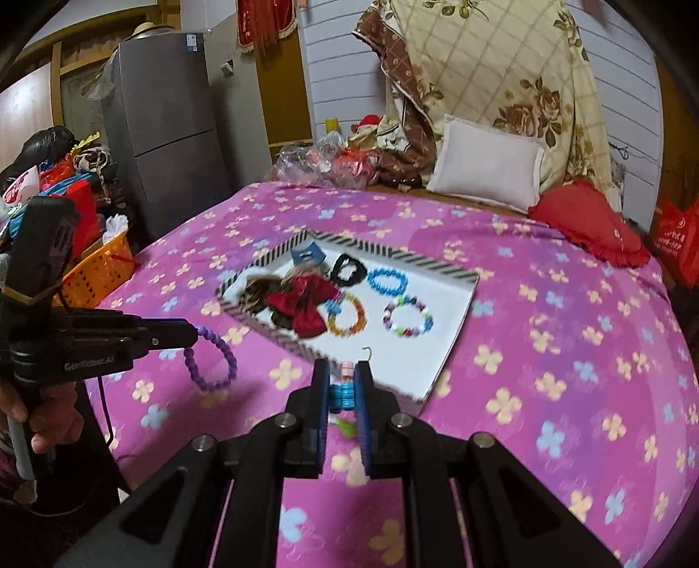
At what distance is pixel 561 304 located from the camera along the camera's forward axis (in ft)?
1.057

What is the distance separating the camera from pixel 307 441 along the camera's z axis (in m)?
0.072

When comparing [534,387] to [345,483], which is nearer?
[345,483]

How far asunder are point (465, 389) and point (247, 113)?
6.159 ft

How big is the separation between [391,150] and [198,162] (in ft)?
3.489

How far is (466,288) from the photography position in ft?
1.208

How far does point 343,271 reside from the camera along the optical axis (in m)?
0.447

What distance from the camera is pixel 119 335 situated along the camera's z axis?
121mm

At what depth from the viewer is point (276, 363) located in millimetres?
312

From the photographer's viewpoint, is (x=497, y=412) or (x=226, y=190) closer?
(x=497, y=412)

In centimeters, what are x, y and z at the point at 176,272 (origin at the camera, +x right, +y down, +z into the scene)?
(-36.9, -6.2, 53.4)

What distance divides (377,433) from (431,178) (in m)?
0.984

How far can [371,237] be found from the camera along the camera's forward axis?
51.6 cm

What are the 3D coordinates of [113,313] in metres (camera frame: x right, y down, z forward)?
(-0.188, 0.012, 0.167)

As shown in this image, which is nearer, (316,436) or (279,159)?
(316,436)

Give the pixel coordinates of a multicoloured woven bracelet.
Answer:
(345, 393)

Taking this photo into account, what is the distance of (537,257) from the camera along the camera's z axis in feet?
1.418

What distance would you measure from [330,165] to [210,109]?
0.921 metres
